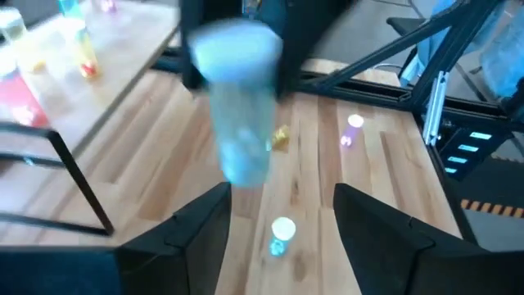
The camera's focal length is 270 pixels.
Operator question: how far should I jog the arm left/right and up/down to center on the white cap at [235, 46]? -> Left 1.9 cm / up 5.7 cm.
Let me know the depth of the white cap at [235, 46]. -> 8.3 cm.
